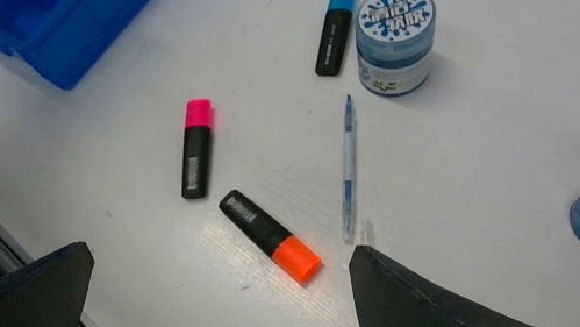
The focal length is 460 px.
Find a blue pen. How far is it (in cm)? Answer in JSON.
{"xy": [348, 206], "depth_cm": 38.7}
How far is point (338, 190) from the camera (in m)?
0.398
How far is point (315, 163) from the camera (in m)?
0.415
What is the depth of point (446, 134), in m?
0.391
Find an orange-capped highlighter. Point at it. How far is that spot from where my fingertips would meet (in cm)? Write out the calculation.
Where the fingertips would meet: at (217, 255), depth ≈ 14.9 cm
Orange-capped highlighter: at (280, 246), depth ≈ 37.5 cm
Ahead = object depth - fingertip depth = 37.5 - 14.9 = 22.6 cm
Right of the fingertips ≈ 4.3 cm
Down from the fingertips ≈ 2.1 cm
Straight-line distance = √(ahead² + right² + down²) = √(22.6² + 4.3² + 2.1²) = 23.1 cm
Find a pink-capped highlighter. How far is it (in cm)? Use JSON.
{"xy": [198, 123], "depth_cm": 45.2}
